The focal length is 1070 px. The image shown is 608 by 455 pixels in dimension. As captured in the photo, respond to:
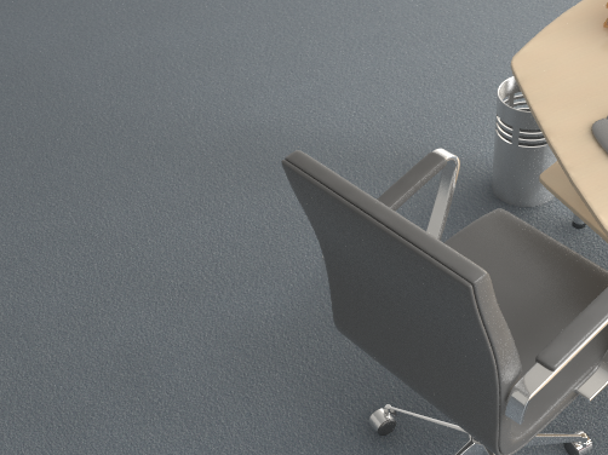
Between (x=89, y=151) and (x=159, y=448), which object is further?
(x=89, y=151)

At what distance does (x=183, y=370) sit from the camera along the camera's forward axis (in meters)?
3.05

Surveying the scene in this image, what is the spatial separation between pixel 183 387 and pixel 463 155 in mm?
1322

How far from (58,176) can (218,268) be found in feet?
2.63

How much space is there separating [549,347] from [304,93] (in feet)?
7.14

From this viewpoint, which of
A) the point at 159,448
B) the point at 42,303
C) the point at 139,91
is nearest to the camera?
the point at 159,448

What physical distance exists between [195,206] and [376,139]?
0.69 meters

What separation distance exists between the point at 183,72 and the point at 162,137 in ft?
1.41

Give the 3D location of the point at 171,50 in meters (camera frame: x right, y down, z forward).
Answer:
(-0.54, -0.72, 4.36)

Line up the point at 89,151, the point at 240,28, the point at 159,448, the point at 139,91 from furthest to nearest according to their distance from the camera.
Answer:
the point at 240,28 → the point at 139,91 → the point at 89,151 → the point at 159,448

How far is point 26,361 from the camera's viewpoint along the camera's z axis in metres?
3.12

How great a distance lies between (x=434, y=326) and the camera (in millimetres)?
2053

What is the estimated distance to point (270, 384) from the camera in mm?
2992

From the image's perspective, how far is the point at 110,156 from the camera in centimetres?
385

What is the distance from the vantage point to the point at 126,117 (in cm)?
403

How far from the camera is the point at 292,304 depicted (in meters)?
3.22

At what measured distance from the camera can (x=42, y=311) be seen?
3275 millimetres

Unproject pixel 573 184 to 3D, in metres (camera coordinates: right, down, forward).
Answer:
(0.60, -0.09, 2.42)

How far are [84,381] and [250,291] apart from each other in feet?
1.89

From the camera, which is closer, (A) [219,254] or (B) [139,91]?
(A) [219,254]

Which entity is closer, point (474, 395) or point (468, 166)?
point (474, 395)

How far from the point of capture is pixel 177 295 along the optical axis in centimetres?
328

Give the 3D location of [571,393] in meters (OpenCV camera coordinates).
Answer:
(0.55, 0.35, 2.26)
